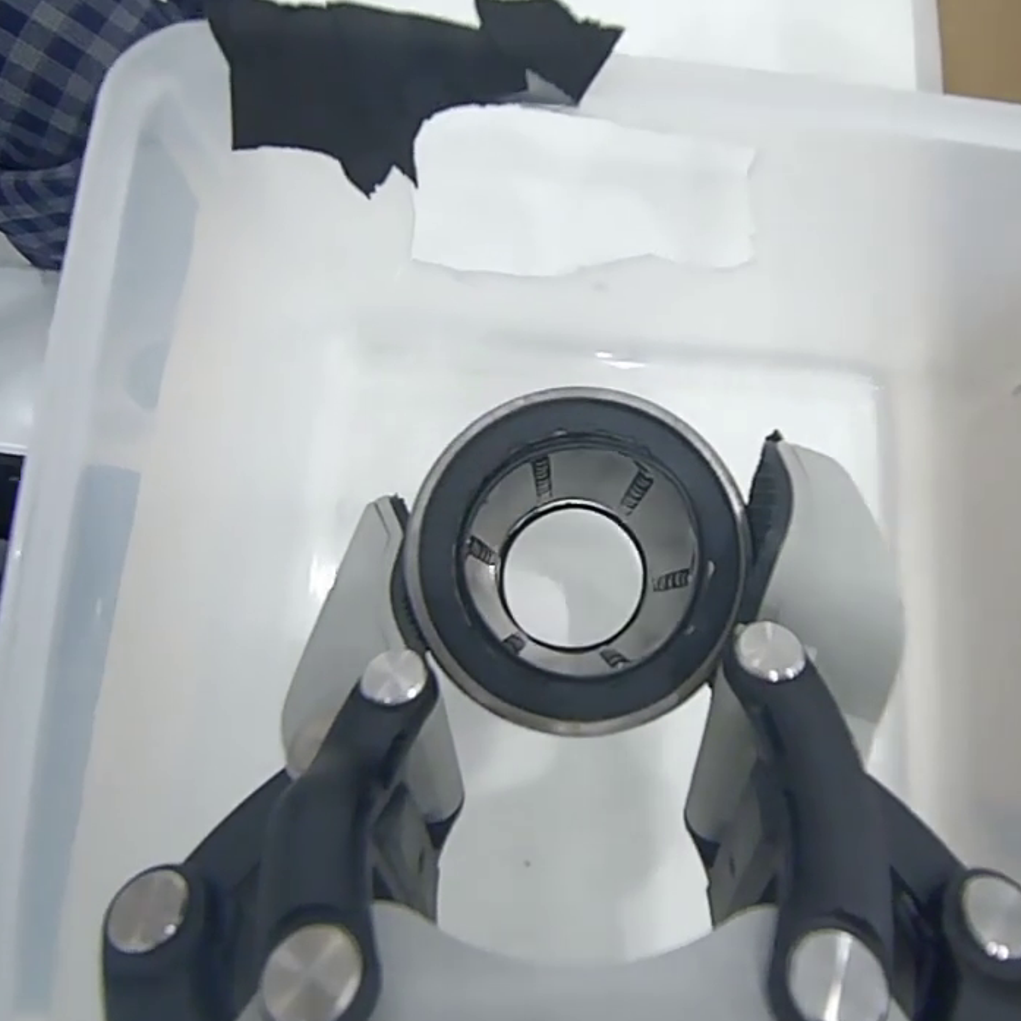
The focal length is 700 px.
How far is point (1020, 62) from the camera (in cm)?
19.5
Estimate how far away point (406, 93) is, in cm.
12.2
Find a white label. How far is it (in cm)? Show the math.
Position in the image: (586, 201)
Opposite edges: (420, 186), (749, 204)
Apparent span = sqrt((749 - 420)^2 + (204 - 186)^2) = 329 px
Real span: about 6.9 cm
Depth = focal length * real span / apparent span = 700 * 6.9 / 329 = 14.7 cm
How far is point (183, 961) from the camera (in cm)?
6.4
